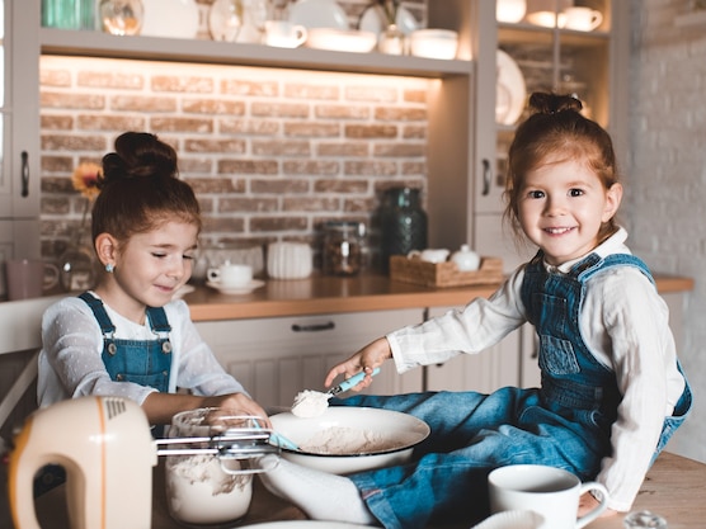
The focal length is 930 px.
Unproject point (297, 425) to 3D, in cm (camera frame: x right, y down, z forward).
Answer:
(-8, 24, 135)

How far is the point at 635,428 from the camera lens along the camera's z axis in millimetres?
1259

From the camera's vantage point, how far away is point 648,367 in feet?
4.24

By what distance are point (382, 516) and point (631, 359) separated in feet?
1.45

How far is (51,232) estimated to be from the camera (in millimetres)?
3213

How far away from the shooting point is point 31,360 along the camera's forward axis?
2.05 meters

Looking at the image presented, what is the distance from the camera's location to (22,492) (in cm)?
90

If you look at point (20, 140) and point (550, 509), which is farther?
point (20, 140)

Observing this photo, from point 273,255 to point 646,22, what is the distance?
178 centimetres

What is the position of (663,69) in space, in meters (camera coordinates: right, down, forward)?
(1.22, -0.77, 3.67)

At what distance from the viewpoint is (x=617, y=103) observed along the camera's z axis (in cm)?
375

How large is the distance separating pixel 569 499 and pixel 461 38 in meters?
2.76

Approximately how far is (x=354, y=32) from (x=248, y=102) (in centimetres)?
49

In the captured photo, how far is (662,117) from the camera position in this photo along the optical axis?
3.67 metres

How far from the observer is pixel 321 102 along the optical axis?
361 centimetres

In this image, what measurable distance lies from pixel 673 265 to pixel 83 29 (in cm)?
234

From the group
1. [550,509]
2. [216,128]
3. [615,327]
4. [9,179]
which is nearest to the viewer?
[550,509]

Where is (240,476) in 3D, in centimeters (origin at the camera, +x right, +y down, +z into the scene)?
(-14, 26, 115)

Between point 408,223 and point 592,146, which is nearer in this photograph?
point 592,146

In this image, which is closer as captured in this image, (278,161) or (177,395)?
(177,395)

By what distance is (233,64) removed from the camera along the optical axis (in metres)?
3.28

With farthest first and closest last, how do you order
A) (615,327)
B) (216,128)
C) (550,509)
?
(216,128)
(615,327)
(550,509)

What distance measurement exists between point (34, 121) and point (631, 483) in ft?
7.35
